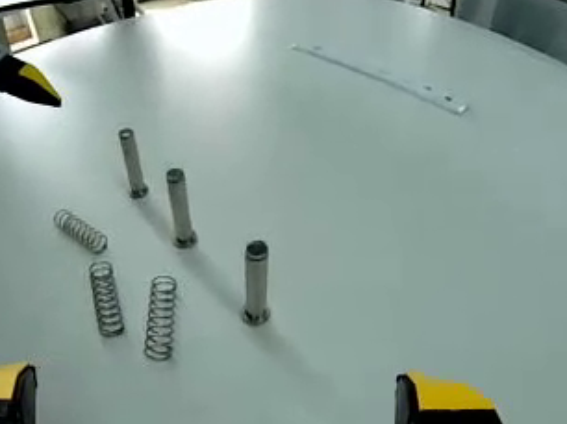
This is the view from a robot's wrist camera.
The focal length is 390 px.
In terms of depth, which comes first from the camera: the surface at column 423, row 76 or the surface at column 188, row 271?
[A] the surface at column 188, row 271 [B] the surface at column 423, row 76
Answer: A
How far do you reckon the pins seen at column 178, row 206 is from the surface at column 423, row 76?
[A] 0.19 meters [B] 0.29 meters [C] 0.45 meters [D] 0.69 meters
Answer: C
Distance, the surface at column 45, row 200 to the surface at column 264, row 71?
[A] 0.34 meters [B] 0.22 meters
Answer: A
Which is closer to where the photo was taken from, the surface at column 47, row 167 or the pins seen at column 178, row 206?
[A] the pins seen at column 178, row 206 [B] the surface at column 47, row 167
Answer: A
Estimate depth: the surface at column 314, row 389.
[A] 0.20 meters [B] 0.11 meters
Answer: A
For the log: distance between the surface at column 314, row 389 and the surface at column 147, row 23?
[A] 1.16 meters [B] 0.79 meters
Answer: B
